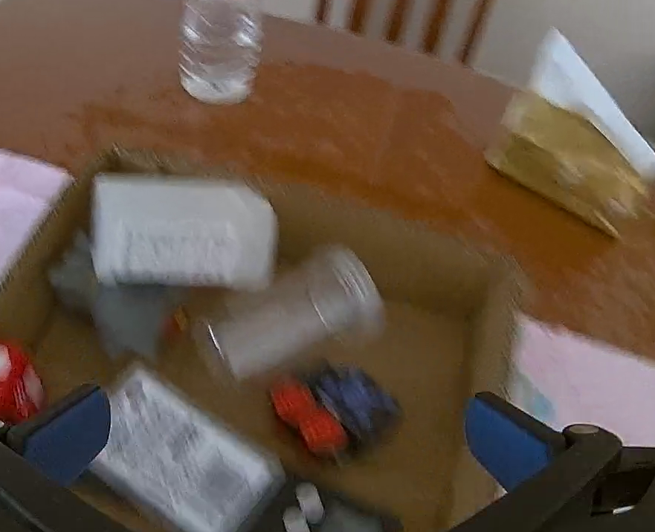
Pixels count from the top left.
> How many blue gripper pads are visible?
There are two blue gripper pads visible.
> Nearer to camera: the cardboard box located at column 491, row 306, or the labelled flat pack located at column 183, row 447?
The labelled flat pack
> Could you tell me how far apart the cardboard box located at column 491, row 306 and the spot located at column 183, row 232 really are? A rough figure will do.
~18 centimetres
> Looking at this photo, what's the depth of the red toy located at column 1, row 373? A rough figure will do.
~22 centimetres
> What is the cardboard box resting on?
The cardboard box is resting on a brown table.
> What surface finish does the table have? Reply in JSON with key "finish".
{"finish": "glossy"}
